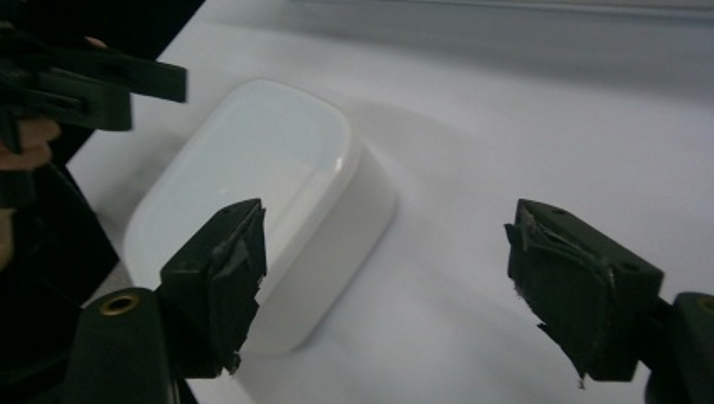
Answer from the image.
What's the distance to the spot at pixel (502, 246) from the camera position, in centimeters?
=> 17.0 centimeters
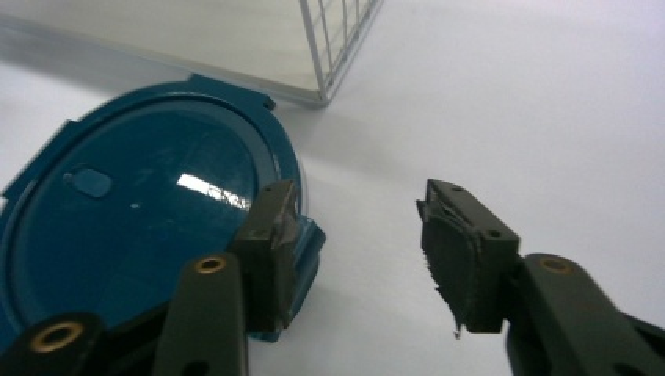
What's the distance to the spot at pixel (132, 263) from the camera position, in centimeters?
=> 14.9 centimeters
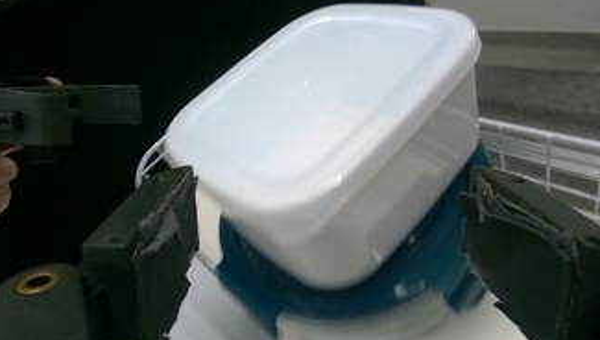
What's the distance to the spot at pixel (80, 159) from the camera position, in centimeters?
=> 109.6 centimeters
